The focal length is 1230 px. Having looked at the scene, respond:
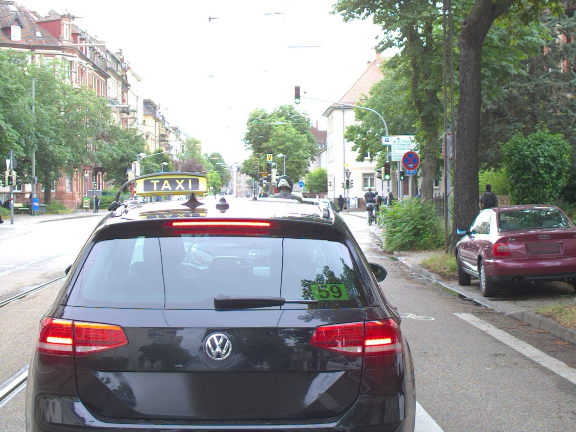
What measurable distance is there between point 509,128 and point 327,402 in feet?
114

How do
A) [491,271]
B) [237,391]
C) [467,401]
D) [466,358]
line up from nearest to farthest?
1. [237,391]
2. [467,401]
3. [466,358]
4. [491,271]

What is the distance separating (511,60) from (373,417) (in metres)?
33.3

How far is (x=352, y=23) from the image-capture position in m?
38.0

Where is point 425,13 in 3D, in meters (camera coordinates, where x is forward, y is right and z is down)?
(32.52, 3.62, -5.30)

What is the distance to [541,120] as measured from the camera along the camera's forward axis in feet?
132

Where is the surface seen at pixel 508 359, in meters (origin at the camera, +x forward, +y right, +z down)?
(12.06, 2.15, 1.38)

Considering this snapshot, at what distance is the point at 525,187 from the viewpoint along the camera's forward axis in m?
37.1

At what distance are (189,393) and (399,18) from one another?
30835mm

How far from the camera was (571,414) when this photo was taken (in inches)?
356

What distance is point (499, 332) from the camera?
48.0ft

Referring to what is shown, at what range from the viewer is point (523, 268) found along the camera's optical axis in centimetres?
1865

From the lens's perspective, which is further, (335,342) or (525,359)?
(525,359)

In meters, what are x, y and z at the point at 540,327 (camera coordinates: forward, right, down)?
(15.29, 3.12, 1.37)

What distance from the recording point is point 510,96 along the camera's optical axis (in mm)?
36202

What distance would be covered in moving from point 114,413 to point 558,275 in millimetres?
14517

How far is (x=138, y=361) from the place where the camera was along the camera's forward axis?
4.97 m

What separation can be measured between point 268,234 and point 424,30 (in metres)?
30.2

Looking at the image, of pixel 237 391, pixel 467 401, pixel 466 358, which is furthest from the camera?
pixel 466 358

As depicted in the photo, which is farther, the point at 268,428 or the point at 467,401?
the point at 467,401

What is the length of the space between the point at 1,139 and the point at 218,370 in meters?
73.5

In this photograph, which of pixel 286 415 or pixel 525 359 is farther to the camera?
pixel 525 359

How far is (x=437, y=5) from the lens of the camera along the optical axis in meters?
32.2
